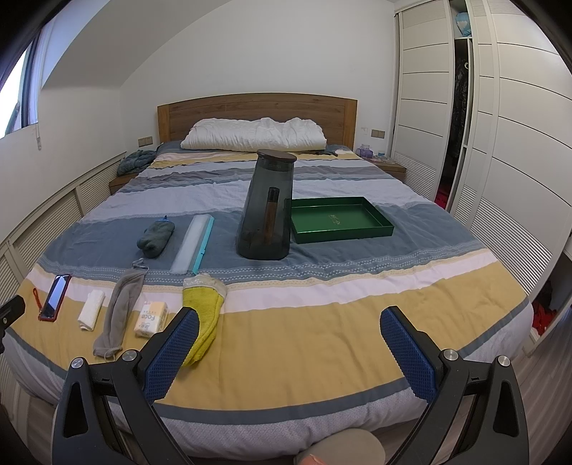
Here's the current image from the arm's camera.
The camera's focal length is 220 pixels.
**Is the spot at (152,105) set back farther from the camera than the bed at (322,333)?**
Yes

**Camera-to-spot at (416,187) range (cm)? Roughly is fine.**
About 172 centimeters

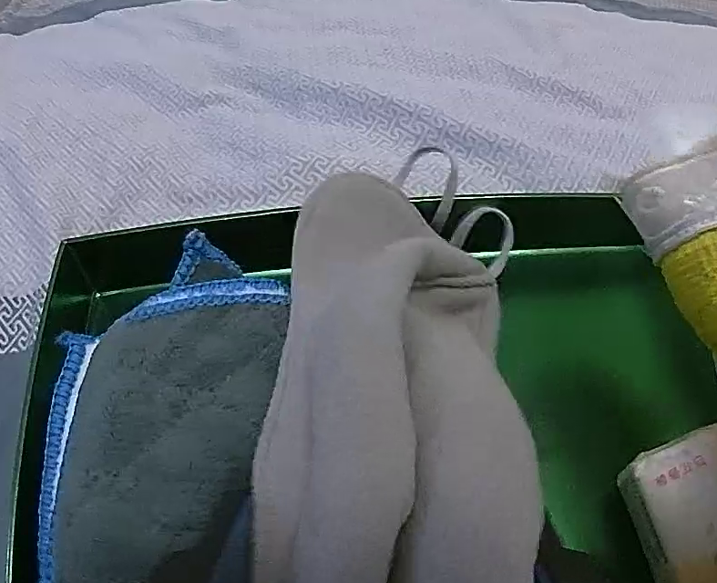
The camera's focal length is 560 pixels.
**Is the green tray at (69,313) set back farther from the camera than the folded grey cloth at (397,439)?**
Yes

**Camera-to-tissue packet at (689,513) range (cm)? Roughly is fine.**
About 13 centimeters

